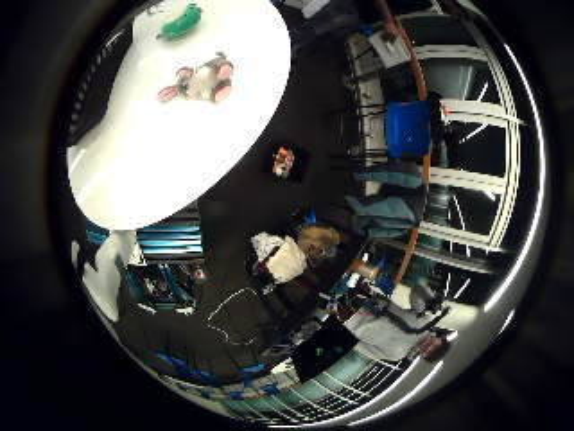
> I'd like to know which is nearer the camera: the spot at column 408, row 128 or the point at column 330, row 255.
The spot at column 408, row 128 sits closer.
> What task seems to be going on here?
It's not certain, but the gripper may be about to handle the soft toy or the green object on the white table.
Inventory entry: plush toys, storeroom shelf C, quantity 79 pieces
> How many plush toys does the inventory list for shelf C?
79 pieces
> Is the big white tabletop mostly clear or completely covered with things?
Mostly clear
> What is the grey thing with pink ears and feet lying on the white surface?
A plush toy animal
